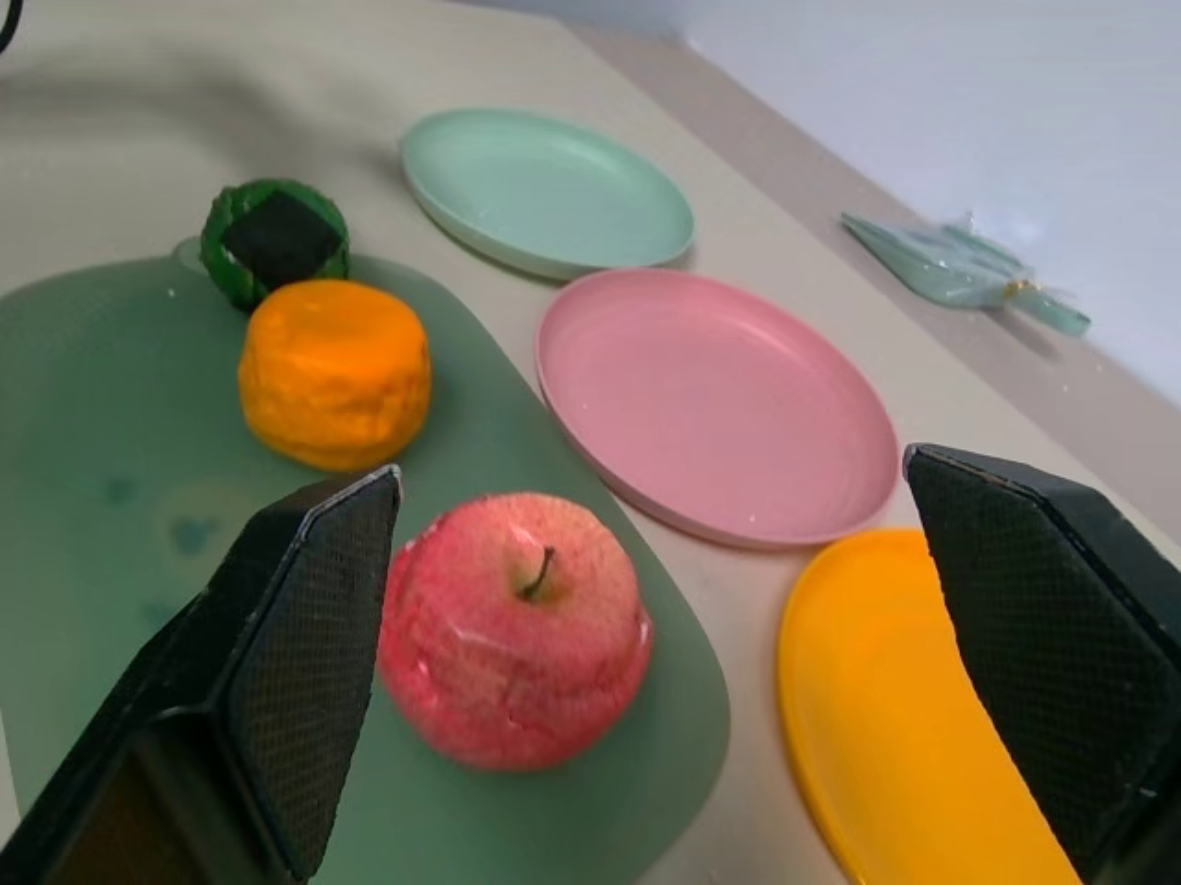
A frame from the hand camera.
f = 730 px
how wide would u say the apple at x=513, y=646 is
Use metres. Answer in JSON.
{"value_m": 0.078}
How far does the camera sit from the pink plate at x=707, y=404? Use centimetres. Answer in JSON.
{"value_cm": 39.3}
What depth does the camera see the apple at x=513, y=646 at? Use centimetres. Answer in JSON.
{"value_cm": 18.9}
